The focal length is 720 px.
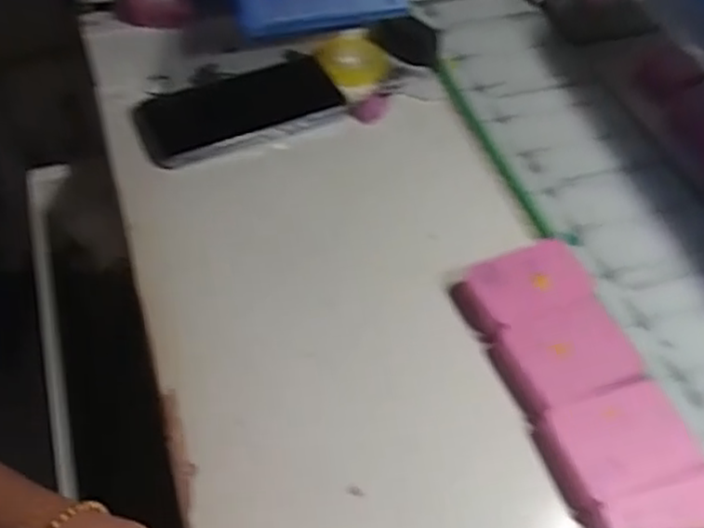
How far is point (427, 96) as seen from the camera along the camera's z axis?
0.551m

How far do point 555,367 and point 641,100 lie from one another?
10.41 inches

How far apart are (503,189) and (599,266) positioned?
0.093 metres

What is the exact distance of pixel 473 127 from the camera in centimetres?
52.6

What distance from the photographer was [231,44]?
0.558m

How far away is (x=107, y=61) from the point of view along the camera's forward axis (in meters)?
0.549

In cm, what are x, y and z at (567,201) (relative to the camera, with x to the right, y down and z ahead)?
(14.5, -4.2, 48.6)

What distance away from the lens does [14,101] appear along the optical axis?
89.8cm

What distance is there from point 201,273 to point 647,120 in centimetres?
35.3

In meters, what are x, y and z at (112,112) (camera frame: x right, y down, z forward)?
(-0.181, -0.114, 0.546)

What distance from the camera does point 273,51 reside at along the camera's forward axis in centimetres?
56.4

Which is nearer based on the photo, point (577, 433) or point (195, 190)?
point (577, 433)

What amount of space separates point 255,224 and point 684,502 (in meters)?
0.322

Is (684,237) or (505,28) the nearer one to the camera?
(684,237)

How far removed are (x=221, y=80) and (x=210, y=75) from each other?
0.56 inches

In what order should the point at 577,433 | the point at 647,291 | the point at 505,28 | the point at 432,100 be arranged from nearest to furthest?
the point at 577,433 < the point at 647,291 < the point at 432,100 < the point at 505,28

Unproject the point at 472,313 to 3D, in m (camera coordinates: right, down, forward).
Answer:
(0.073, 0.030, 0.436)

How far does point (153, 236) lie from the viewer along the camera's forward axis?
0.519 meters

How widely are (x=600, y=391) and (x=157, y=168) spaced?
1.055ft

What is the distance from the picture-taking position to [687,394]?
15.79 inches

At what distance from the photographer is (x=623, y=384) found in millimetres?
394

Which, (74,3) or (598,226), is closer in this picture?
(598,226)

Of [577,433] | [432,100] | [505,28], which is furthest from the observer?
[505,28]
